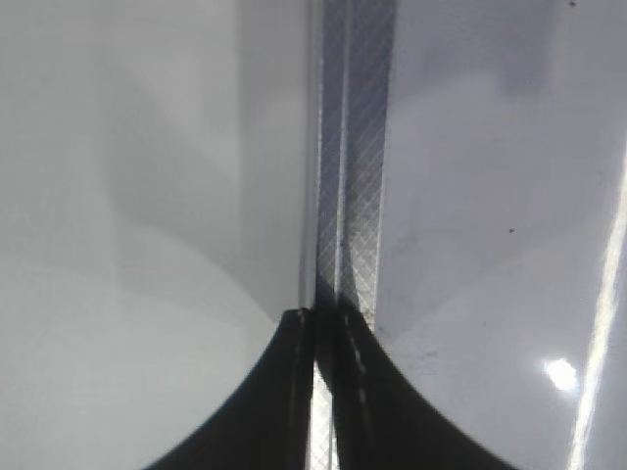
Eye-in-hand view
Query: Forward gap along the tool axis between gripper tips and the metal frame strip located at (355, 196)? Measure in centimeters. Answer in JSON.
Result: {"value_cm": 0.5}
